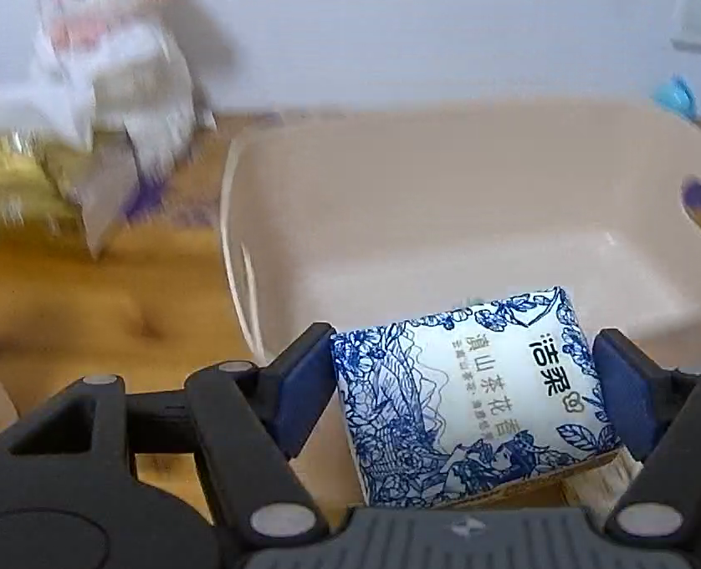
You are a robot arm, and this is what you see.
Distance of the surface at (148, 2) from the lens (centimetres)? Approximately 47.4 cm
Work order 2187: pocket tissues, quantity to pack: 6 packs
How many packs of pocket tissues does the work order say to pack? 6 packs
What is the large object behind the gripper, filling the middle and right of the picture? It is a pale beige plastic basket or bin.
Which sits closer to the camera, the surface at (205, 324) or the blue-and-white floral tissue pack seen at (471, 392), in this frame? The blue-and-white floral tissue pack seen at (471, 392)
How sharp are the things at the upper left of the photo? Blurry and out of focus
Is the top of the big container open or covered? Open, with no lid
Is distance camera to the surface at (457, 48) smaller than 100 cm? Yes
